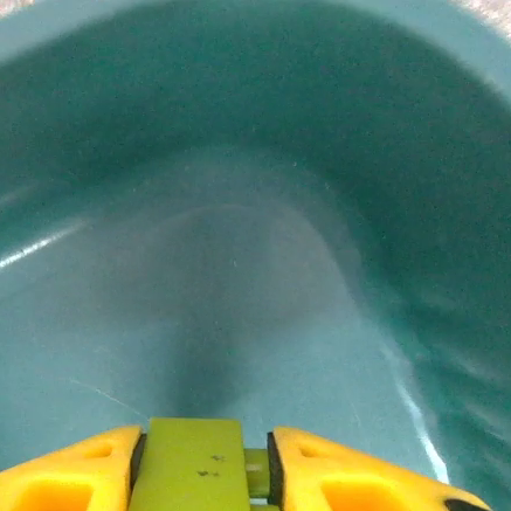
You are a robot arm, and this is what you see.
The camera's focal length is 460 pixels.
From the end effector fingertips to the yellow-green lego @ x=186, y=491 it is 18 mm.
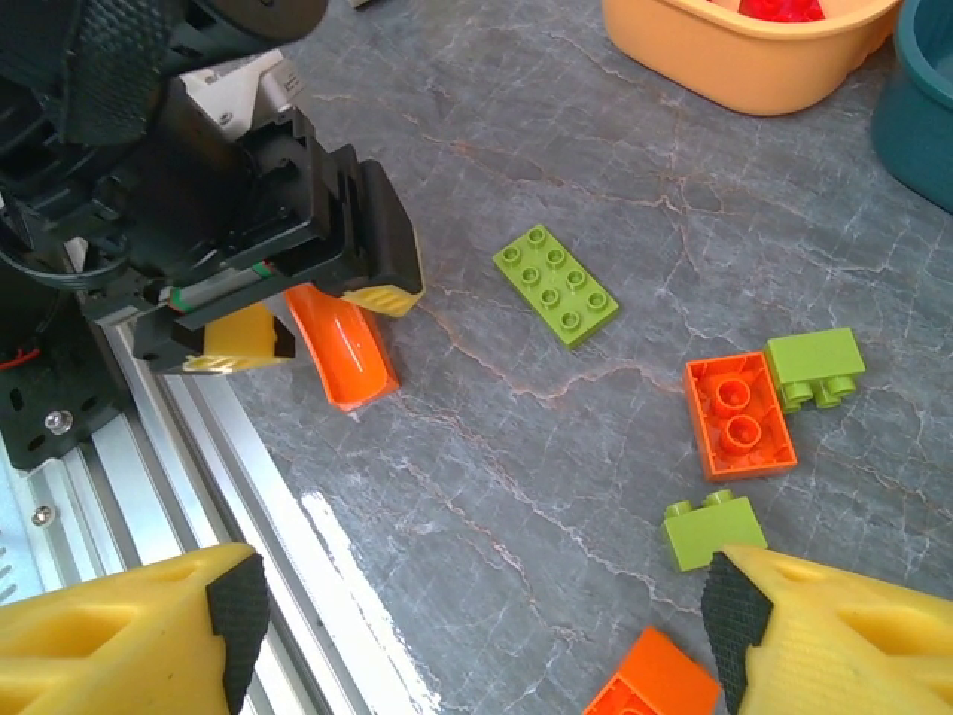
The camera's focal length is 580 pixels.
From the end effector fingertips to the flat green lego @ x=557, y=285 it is 208 mm.
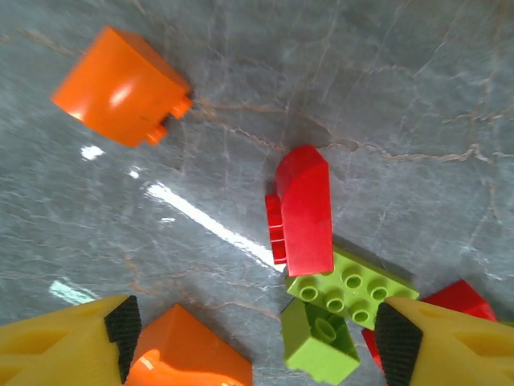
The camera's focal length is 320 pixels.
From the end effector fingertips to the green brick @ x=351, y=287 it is 78 mm.
